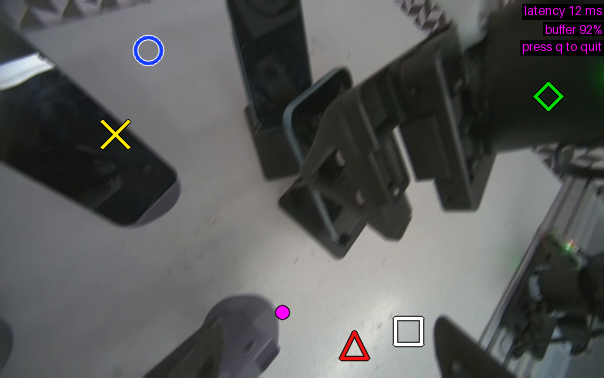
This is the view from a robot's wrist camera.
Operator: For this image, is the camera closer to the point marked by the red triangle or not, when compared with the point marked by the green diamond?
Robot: No
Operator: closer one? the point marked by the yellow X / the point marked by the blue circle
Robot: The point marked by the yellow X
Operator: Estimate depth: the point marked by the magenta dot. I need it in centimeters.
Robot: 25.7 cm
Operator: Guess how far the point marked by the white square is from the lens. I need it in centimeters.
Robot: 28.4 cm
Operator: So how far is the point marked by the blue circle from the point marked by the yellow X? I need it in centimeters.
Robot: 21.3 cm
